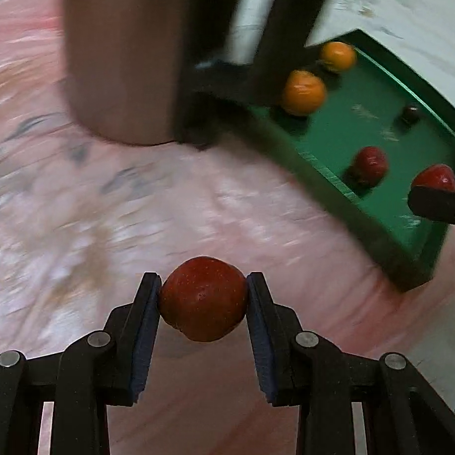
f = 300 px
1. If the screen darkens row by row starting at the top, which of the tall kettle or the red fruit at 203,299 goes dark first?
the tall kettle
2. Using top-left origin pixel coordinates, which of the red fruit at 203,299 or the tall kettle has the minimum vertical coordinate?
the tall kettle
3. Suppose the tall kettle is rotated so it points at the red fruit at 203,299. Does it then point right or left in the camera's view?
right
4. If the camera were focused on the red fruit at 203,299, would switching to the tall kettle mean focusing nearer?
no
5. After a horizontal flip of the picture, which one should I tell a viewer is the rightmost, the red fruit at 203,299 or the tall kettle?
the tall kettle
6. If depth keying removed only the more distant of the red fruit at 203,299 and the tall kettle, would the tall kettle stay in the picture?
no
